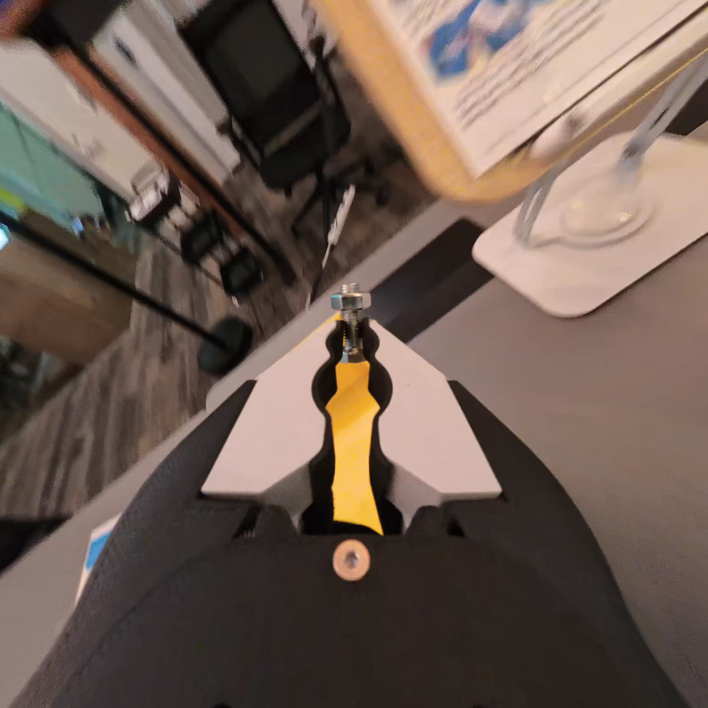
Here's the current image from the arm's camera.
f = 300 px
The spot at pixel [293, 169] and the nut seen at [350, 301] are 158 cm apart.
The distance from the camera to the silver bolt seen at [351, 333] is 14 cm.
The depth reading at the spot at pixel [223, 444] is 7 cm.
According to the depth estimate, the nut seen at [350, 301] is 14 cm from the camera.
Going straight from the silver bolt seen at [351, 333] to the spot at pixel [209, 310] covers 230 cm.
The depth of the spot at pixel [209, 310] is 216 cm.
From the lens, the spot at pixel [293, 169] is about 143 cm away.
